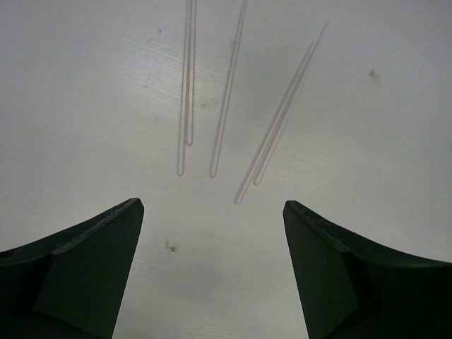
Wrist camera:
Input: Could you estimate how far the thin white stick at [224, 105] is from the fingertips of the gripper? No need to be exact. Reply in plain English.
Output: Estimated at 22 centimeters.
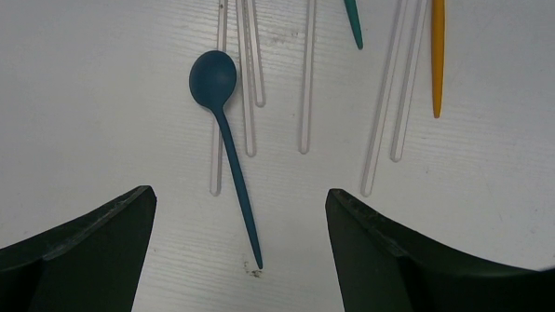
Input: Could you estimate how far the teal handle at [224, 128] is from the fingertips of the gripper? No need to be exact. Reply in plain English.
Output: Estimated at 14 centimeters.
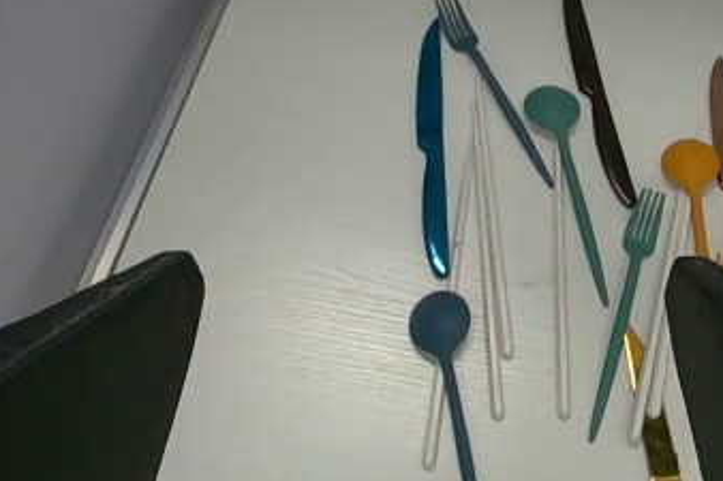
Input: Could you estimate how far the gold knife at [666, 473] is from the fingertips of the gripper? No need to be exact. Reply in plain English.
Output: Estimated at 41 centimeters.
